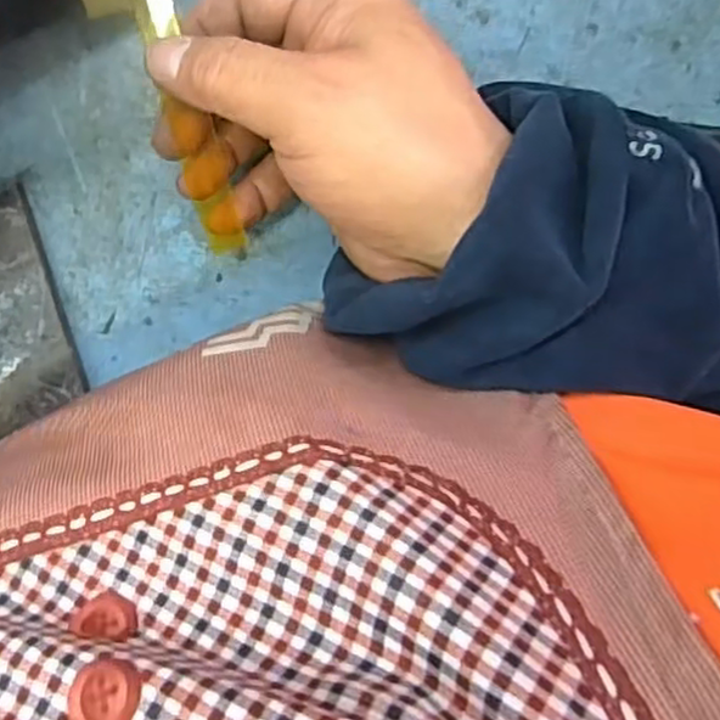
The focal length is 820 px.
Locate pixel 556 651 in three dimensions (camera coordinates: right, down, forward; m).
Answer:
(0.037, 0.056, 0.197)

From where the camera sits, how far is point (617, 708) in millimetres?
191

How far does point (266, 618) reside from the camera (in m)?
0.212

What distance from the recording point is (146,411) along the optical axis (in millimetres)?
250

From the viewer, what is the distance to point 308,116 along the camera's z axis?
232 mm

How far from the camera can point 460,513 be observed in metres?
0.220

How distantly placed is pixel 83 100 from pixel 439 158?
16.5 centimetres

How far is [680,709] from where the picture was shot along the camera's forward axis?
7.52 inches

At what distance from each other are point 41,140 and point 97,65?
0.129 feet

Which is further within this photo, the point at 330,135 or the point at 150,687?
the point at 330,135

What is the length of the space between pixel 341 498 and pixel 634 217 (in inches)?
4.26

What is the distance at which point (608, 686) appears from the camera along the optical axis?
19.4 cm

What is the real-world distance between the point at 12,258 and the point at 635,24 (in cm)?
27.0

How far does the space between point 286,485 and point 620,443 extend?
0.088 metres

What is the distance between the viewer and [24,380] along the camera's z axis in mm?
322

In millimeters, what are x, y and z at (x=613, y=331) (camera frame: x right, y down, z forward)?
(67, -11, 248)

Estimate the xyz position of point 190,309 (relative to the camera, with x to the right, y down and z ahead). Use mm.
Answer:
(-72, -22, 338)

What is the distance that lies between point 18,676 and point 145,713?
3.4 centimetres

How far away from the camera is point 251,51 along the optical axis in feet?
0.788
